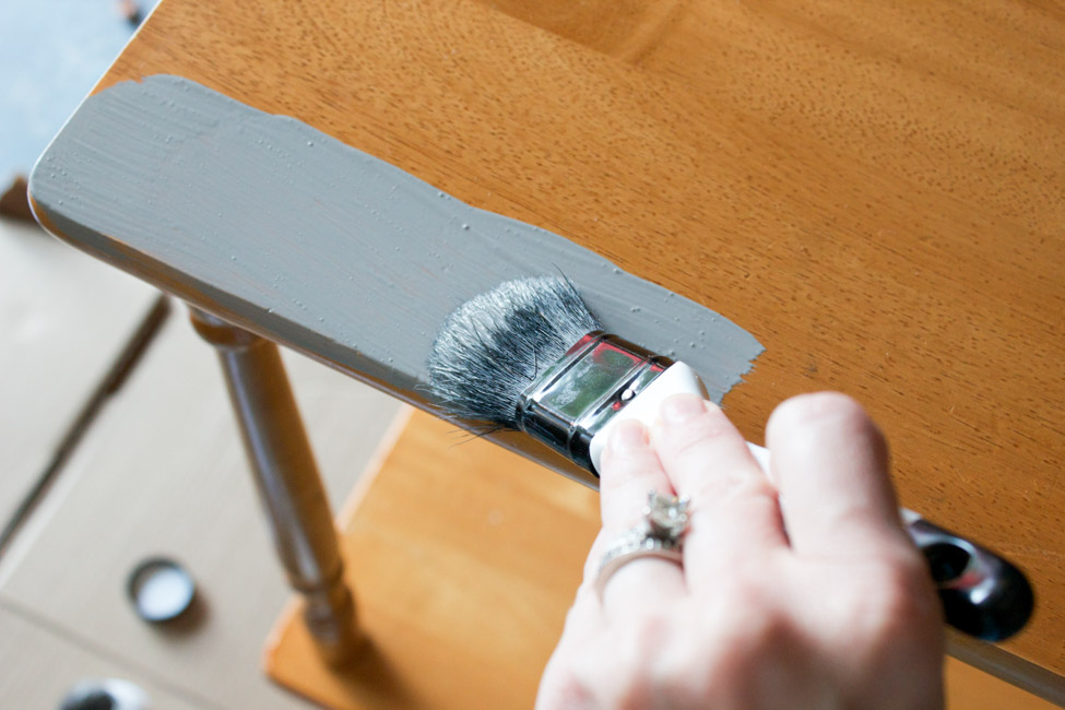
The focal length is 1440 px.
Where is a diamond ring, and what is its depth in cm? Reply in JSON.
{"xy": [648, 536], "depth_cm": 34.8}
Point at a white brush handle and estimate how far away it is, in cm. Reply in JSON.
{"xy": [946, 553], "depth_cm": 33.6}
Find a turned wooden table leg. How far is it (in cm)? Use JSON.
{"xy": [287, 480], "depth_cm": 60.4}
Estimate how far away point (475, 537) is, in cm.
78.4
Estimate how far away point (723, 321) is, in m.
0.42
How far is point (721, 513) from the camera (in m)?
0.34
